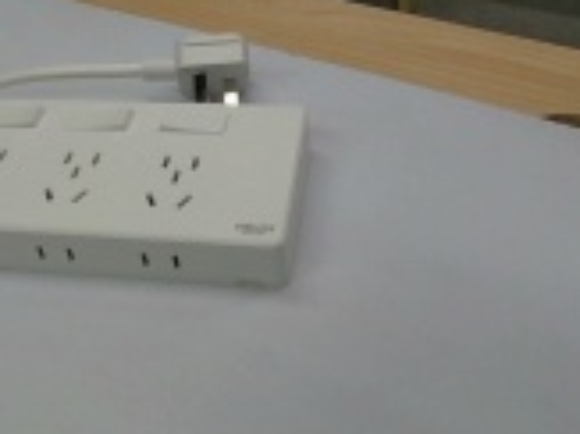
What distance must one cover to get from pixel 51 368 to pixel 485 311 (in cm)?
16.0

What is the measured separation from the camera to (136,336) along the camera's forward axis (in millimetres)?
289

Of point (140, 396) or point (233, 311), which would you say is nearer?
point (140, 396)

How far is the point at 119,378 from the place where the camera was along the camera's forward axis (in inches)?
10.86

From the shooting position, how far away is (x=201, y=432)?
0.851ft

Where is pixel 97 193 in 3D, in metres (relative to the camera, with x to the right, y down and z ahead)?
(-0.078, -0.010, 0.310)

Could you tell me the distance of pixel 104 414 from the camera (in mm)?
266

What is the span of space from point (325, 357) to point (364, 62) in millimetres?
223

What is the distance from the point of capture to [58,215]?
30.3cm

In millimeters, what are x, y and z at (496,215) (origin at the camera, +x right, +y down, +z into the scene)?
(84, -1, 325)

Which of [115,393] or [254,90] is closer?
[115,393]

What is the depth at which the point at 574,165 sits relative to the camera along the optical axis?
1.132ft

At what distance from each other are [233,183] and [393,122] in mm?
101

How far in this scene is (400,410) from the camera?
262 millimetres

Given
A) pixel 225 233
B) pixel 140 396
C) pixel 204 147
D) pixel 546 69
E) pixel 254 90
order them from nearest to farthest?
pixel 140 396, pixel 225 233, pixel 204 147, pixel 254 90, pixel 546 69

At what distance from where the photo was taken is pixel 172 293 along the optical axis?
0.30 m

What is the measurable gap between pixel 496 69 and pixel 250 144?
179 millimetres

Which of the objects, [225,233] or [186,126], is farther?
[186,126]

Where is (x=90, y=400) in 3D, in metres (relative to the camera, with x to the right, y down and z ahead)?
(-0.070, 0.064, 0.270)

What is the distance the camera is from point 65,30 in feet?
1.50

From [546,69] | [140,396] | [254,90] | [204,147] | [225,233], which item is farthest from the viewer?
[546,69]

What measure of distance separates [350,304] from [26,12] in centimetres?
30.6

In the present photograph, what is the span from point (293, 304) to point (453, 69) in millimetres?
205
